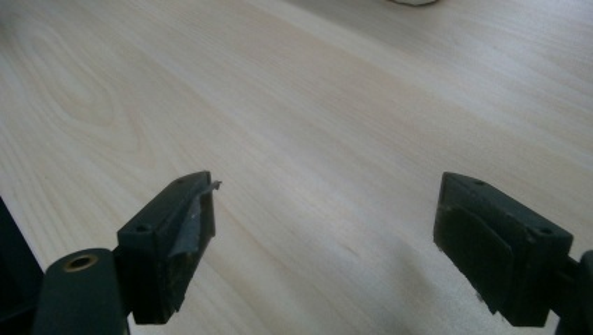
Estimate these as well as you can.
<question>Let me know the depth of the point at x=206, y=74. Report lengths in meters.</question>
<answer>0.188 m</answer>
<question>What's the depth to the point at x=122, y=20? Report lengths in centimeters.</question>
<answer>22.5 cm</answer>
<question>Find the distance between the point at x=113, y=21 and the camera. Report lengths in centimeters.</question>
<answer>22.5 cm</answer>
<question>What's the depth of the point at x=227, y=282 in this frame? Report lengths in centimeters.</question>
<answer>12.5 cm</answer>
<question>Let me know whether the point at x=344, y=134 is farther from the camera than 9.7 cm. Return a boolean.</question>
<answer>true</answer>
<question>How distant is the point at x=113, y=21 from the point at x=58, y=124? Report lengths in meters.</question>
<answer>0.096 m</answer>
